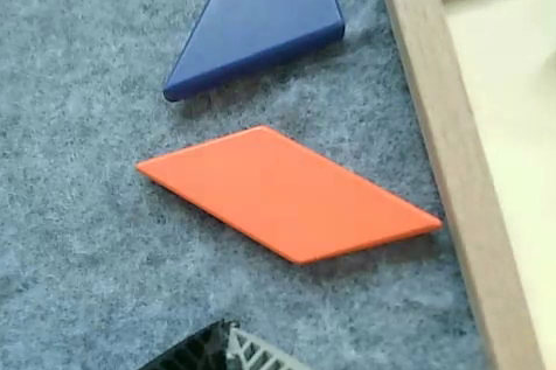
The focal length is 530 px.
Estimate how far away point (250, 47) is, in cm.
12.8
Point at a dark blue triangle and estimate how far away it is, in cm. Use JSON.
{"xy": [259, 28], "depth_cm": 12.8}
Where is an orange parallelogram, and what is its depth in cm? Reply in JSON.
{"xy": [287, 193], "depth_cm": 12.4}
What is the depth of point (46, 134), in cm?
14.4
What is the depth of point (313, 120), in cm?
13.3
